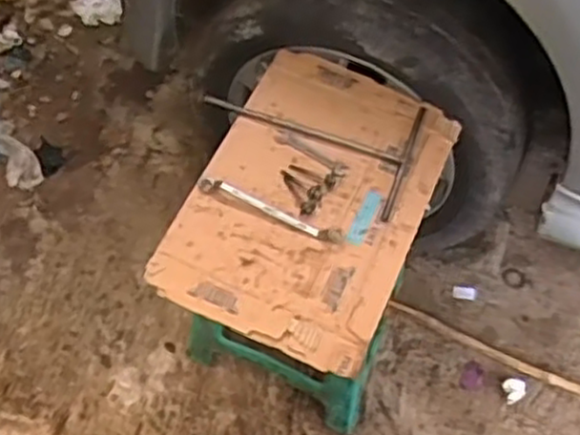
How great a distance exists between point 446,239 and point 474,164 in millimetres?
211

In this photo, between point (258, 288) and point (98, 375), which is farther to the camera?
point (98, 375)

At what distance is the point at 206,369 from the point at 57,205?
1.431 ft

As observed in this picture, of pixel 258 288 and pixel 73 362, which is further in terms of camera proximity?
pixel 73 362

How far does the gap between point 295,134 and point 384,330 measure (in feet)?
1.64

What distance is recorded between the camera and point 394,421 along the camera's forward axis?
1315mm

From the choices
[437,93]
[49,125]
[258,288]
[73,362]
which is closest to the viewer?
[258,288]

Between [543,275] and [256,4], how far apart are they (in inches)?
30.87

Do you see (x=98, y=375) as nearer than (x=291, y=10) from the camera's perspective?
No

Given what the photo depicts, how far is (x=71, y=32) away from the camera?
1604mm

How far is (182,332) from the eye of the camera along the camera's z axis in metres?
1.37

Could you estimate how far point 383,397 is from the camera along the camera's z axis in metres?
1.34

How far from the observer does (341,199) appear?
997 millimetres

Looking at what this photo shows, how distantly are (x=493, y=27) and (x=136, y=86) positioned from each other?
0.74 m

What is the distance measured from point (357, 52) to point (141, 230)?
585 millimetres

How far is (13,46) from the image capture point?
5.127 ft

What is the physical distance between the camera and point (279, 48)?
44.84 inches

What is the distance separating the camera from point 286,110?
41.40 inches

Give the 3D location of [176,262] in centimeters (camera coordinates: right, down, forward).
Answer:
(-14.0, 5.6, 93.5)

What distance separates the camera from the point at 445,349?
4.548 feet

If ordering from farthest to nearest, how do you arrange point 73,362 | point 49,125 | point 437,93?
point 49,125
point 73,362
point 437,93

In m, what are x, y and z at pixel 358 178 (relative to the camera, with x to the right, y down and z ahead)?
(0.091, -0.051, 1.010)

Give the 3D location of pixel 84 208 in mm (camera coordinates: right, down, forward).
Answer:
(-399, -18, 1455)
